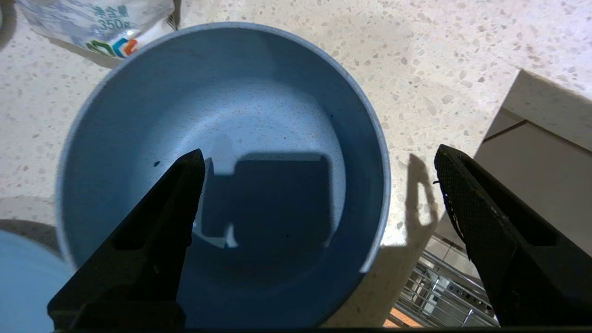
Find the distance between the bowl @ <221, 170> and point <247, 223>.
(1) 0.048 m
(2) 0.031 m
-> (2) 0.031 m
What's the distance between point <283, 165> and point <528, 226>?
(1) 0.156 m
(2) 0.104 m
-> (2) 0.104 m
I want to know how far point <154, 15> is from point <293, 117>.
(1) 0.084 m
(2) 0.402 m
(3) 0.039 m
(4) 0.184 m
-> (1) 0.084 m
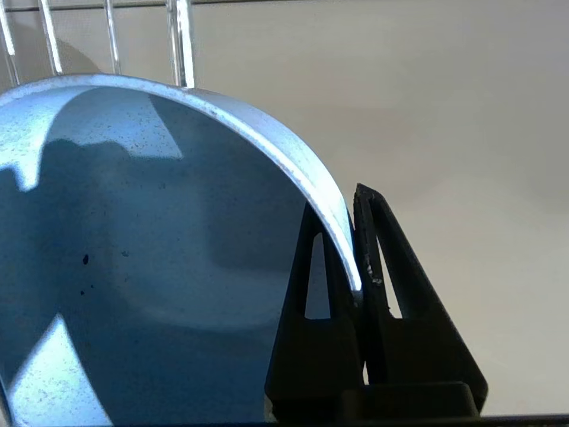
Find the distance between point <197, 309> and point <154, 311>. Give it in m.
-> 0.019 m.
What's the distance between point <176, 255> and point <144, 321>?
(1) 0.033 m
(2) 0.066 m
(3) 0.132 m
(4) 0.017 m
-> (1) 0.033 m
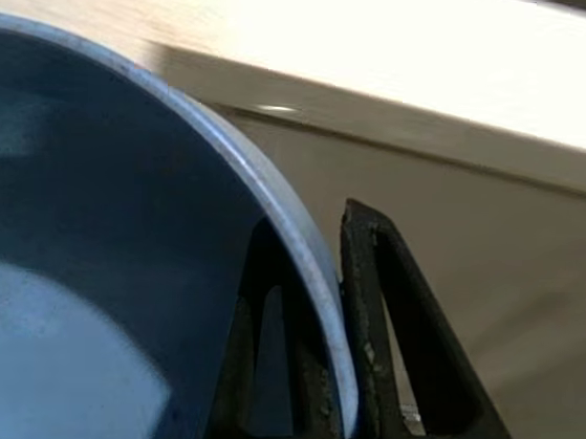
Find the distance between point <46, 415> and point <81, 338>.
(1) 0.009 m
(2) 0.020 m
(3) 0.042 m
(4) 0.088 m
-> (2) 0.020 m
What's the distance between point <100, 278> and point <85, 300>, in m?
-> 0.006 m.
